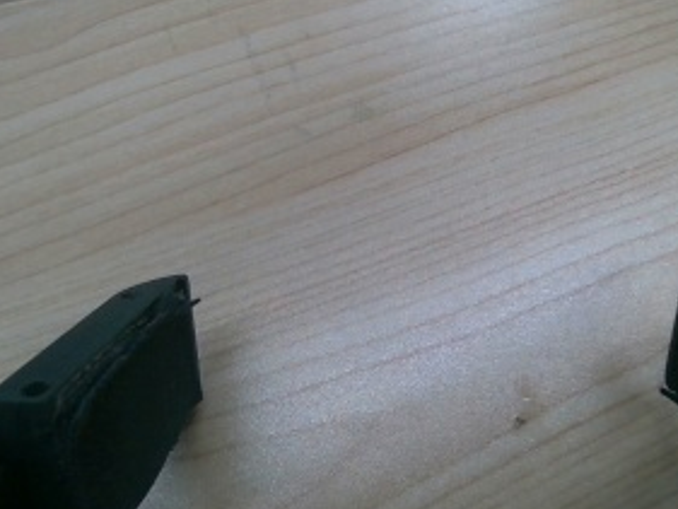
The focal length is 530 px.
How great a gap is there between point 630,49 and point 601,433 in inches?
4.15

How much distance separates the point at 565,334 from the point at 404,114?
0.066 metres

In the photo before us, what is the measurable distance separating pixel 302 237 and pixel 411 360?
37 mm

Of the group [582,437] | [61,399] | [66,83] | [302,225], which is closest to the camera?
[61,399]

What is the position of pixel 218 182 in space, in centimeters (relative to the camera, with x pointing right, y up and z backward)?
(-2.8, 1.7, -12.7)

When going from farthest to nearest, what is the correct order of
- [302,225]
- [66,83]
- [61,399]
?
[66,83]
[302,225]
[61,399]

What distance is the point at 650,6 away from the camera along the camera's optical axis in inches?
5.78

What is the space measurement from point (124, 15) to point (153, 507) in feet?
0.427

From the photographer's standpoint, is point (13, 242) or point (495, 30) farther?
point (495, 30)

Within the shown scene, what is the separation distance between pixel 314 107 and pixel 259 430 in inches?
3.14

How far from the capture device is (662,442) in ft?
0.309

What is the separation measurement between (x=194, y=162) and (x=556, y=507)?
0.108 metres

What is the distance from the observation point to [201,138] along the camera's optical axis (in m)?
0.133

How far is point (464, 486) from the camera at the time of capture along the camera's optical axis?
9.3 cm

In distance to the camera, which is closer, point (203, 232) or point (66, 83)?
point (203, 232)

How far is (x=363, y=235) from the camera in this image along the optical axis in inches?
4.65

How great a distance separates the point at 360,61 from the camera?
142 mm

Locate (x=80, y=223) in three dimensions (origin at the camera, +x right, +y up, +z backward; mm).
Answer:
(-58, 7, -123)

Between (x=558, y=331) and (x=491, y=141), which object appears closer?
(x=558, y=331)

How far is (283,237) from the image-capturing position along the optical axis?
11.9 cm

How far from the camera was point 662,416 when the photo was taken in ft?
0.316

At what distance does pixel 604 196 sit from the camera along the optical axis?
0.119 metres

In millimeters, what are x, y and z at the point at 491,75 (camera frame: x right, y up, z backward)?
(41, 47, -137)
